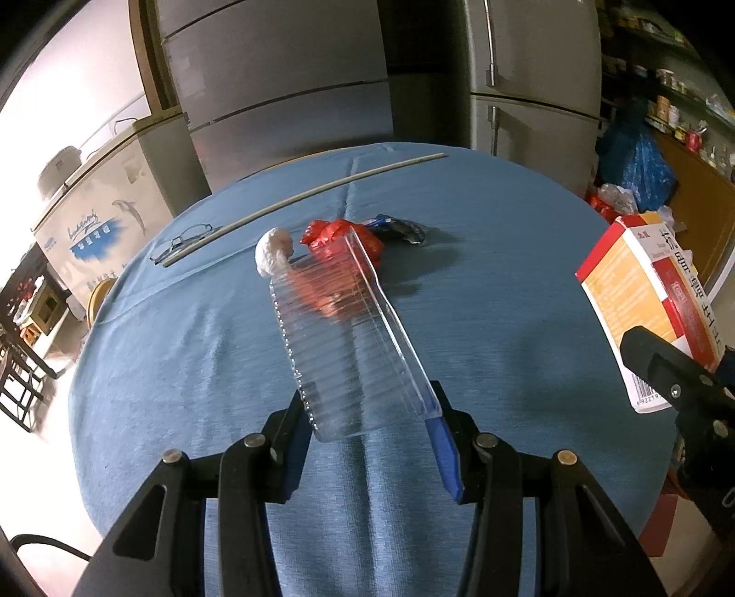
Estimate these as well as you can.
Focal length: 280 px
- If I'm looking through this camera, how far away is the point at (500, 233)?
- Measured from the camera, the point at (500, 233) is 32.2 cm away.
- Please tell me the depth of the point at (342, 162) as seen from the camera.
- Relative to the camera, the point at (342, 162) sits at a depth of 56.8 cm.
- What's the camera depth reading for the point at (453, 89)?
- The camera sees the point at (453, 89) at a depth of 72.6 cm.
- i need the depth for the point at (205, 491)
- The point at (205, 491) has a depth from the camera of 6.2 cm.
